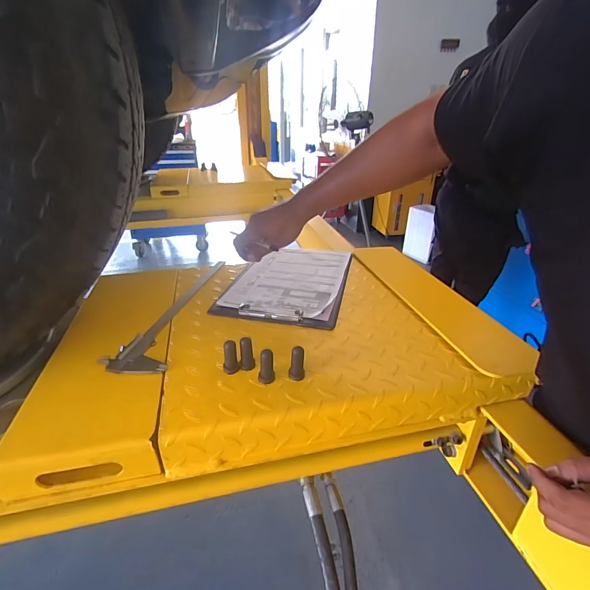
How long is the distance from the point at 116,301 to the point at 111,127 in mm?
373

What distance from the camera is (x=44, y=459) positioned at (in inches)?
15.14

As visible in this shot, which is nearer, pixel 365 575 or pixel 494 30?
pixel 365 575

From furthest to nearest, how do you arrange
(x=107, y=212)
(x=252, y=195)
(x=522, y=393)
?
1. (x=252, y=195)
2. (x=522, y=393)
3. (x=107, y=212)

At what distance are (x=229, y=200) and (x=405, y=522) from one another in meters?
1.511

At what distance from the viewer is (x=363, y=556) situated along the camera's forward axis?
1123 mm

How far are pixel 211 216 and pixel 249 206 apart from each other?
0.651ft

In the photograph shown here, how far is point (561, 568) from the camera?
42.5 cm

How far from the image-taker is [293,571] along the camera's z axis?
3.681ft

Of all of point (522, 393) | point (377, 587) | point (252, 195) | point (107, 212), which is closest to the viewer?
point (107, 212)

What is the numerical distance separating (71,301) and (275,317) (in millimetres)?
310

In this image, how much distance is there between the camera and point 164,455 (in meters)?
0.417

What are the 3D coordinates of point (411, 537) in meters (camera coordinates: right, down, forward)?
(0.372, 0.778, 1.160)

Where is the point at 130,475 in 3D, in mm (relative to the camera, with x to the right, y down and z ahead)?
(-193, 211, 413)

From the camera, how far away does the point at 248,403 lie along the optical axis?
0.443 m

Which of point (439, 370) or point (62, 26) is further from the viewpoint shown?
point (439, 370)

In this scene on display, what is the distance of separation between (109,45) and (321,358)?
1.476ft

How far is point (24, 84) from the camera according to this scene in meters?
0.302

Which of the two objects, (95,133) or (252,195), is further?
(252,195)

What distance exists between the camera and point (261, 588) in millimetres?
1081

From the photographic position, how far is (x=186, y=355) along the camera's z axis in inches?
21.16

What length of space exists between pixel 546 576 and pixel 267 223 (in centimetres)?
59.4

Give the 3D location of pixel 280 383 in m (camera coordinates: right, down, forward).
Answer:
(-0.021, 0.120, 0.482)
